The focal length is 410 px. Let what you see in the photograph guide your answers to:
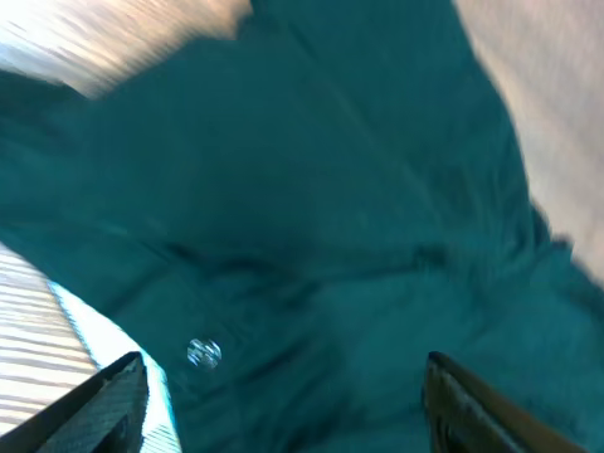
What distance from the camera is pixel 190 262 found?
0.216 metres

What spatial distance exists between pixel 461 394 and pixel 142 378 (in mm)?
67

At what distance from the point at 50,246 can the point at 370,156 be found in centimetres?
18.9

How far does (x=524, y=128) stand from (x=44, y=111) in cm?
35.1

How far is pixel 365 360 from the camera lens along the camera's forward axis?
286mm

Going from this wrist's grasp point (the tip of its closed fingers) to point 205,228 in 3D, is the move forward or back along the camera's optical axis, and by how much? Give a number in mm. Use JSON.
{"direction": "forward", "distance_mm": 122}

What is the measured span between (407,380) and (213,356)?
6.16 inches

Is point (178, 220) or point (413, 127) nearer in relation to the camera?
point (178, 220)

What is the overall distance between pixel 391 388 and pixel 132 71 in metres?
0.264

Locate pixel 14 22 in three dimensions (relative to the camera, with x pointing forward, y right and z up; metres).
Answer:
(0.164, -0.119, 0.085)

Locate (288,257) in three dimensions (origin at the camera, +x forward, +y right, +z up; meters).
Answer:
(0.245, -0.008, -0.018)

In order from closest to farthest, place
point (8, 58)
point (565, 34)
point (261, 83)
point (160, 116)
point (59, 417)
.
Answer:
point (59, 417), point (8, 58), point (160, 116), point (261, 83), point (565, 34)

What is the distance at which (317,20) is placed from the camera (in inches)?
9.32

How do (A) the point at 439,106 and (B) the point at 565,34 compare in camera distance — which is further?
(B) the point at 565,34

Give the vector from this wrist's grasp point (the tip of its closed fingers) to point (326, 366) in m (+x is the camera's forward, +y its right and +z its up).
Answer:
(0.175, 0.020, -0.059)

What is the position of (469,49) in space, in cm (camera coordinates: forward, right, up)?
(30.4, 12.3, 13.0)

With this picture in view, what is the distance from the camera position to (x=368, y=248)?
0.275m

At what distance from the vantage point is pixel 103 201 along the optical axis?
0.189 meters

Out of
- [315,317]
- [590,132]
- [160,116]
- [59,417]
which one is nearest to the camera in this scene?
[59,417]

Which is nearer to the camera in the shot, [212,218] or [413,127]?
[212,218]

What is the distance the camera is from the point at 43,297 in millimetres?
181

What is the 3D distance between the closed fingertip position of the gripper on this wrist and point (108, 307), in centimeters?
13.6

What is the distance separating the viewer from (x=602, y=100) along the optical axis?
411mm

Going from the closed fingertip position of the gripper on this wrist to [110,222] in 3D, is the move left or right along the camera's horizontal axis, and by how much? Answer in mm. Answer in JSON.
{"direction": "left", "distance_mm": 88}

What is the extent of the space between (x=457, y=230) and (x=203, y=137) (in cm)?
20.9

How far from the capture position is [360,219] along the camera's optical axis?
268mm

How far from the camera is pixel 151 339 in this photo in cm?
20.9
